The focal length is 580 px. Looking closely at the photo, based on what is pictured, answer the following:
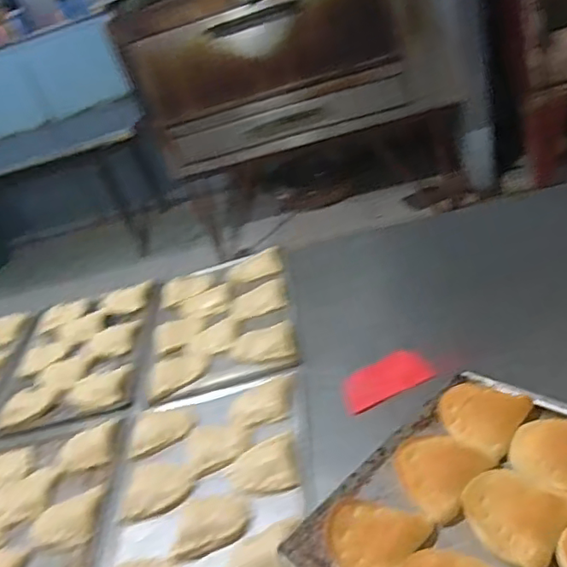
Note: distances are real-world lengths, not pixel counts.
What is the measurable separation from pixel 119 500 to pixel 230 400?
259 millimetres

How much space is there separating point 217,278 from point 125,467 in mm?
554

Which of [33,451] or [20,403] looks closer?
[33,451]

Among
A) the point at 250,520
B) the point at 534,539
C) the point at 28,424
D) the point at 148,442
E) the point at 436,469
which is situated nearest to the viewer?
the point at 534,539

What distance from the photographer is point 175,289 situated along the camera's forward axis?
1455 millimetres

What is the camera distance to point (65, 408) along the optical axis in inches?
47.27

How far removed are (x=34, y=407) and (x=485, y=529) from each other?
39.48 inches

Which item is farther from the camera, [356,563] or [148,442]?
[148,442]

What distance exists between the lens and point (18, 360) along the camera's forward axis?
141.4 centimetres

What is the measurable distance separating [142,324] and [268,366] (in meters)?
0.403

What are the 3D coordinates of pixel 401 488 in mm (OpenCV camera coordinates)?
(126, 220, 601)

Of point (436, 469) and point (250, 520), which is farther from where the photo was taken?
point (250, 520)

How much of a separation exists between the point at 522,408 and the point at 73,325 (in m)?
1.141

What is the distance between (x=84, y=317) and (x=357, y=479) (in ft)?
3.395

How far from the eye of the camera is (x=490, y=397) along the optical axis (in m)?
0.658

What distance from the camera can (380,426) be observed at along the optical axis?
924 mm

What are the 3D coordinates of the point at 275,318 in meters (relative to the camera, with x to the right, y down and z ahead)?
(-0.017, 0.077, 1.257)

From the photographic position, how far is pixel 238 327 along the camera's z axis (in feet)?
4.142

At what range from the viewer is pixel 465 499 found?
54.8 cm

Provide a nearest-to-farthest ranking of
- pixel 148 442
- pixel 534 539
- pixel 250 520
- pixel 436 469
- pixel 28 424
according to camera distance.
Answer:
pixel 534 539, pixel 436 469, pixel 250 520, pixel 148 442, pixel 28 424

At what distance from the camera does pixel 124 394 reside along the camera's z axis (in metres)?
1.200

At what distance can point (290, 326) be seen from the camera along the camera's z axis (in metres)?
1.180

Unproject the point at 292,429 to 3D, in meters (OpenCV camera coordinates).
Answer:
(0.015, 0.248, 0.967)
